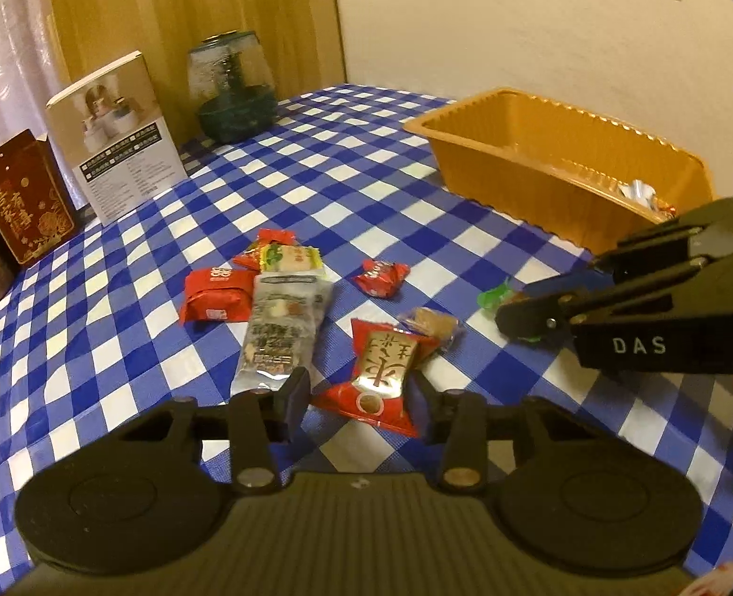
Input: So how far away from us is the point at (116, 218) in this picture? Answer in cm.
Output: I'd estimate 35.9 cm.
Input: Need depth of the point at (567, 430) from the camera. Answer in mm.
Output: I'd estimate 75 mm.
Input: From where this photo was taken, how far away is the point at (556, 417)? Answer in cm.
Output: Around 7.9 cm.
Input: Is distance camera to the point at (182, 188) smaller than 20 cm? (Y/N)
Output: N
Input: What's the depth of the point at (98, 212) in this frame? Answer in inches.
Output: I'd estimate 13.3 in.
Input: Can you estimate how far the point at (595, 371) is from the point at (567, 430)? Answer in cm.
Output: Best guess: 12.2 cm.
